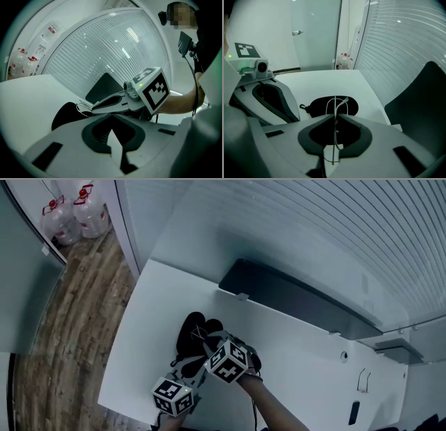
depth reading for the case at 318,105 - 191 mm
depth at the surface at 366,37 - 241 mm
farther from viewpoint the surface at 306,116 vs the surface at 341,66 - The surface at 341,66
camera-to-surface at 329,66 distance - 1355 mm
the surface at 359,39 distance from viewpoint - 292 mm
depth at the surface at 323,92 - 255 mm
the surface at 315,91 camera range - 258 mm
